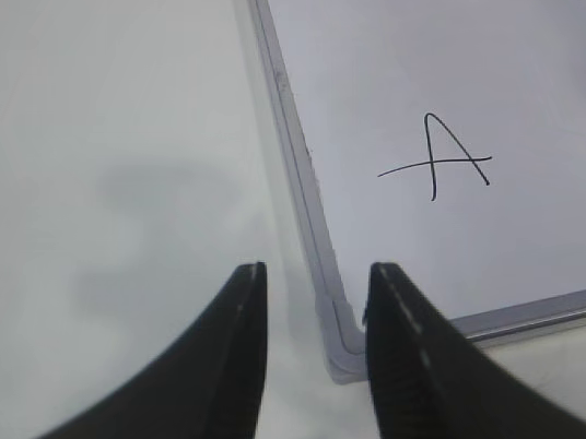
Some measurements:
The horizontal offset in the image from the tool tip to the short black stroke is 11.3 centimetres right.
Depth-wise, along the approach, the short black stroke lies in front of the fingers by 26.1 centimetres.
